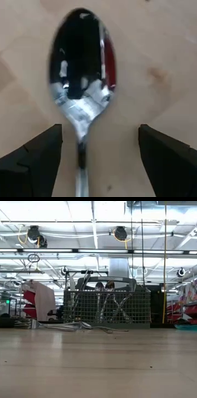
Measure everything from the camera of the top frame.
right of the claw: the spoon at (x=83, y=71)? -> No.
Which vertical way does the arm shift, in its camera's picture, to aim straight at the spoon at (x=83, y=71)? Use a full sentence. -> For the fingers to point right at the spoon at (x=83, y=71), the wrist-cam view says move up.
Along the approach direction, how far is the spoon at (x=83, y=71) past the fingertips, in millimeters? A rough figure will do. Use a full sentence. -> To be level with the spoon at (x=83, y=71), the gripper must still advance 6 millimeters.
